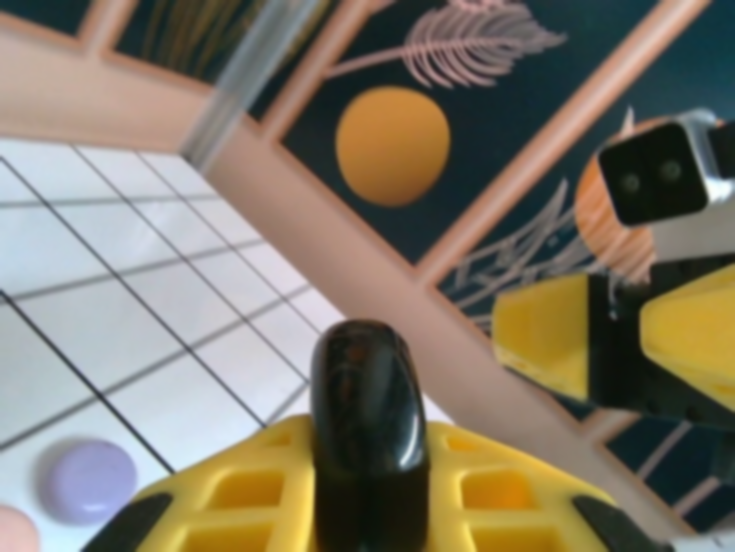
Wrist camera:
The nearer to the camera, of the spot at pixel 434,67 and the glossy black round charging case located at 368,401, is the glossy black round charging case located at 368,401.
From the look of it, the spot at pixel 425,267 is 72.0 cm from the camera.
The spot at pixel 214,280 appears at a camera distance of 52.9 cm.
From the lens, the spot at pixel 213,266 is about 55.0 cm away.
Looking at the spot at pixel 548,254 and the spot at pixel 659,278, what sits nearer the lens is the spot at pixel 659,278.
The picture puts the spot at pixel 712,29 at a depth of 55.9 cm.
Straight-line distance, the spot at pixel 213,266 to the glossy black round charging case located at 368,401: 51.3 cm.
